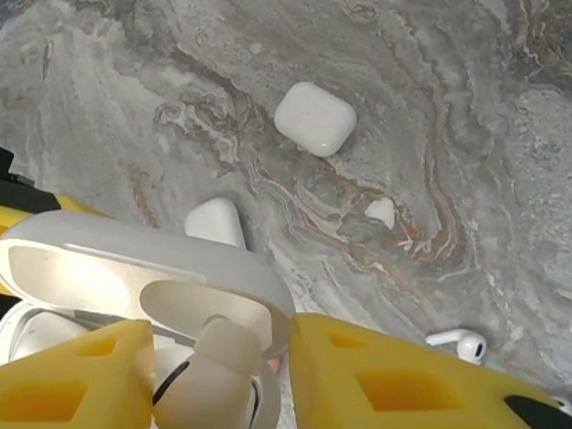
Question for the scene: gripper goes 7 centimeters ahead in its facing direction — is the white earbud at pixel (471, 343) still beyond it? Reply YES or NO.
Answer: YES
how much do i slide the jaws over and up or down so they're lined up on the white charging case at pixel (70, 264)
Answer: Left by 2.8 centimeters; up by 0.7 centimeters
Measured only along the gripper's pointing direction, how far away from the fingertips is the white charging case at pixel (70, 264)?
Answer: 1.2 centimeters
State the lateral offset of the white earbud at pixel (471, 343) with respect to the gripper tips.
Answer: Right by 14.5 centimeters
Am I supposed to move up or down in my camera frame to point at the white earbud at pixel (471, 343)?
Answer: Down
